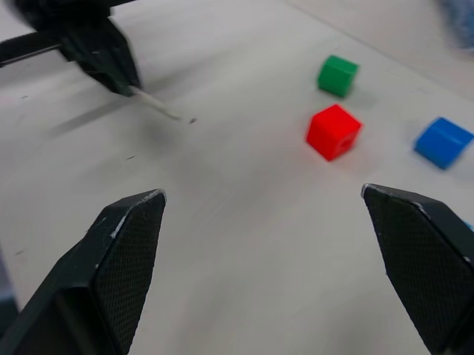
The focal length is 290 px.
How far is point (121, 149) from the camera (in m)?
0.23
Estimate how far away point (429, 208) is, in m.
0.07
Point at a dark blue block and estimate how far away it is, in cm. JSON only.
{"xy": [443, 140], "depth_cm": 21.8}
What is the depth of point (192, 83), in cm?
28.5
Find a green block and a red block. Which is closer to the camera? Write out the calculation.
Green block: pixel (338, 73), depth ≈ 26.5 cm
Red block: pixel (333, 131), depth ≈ 21.9 cm
Depths: 21.9 < 26.5
Closer to the camera: red block
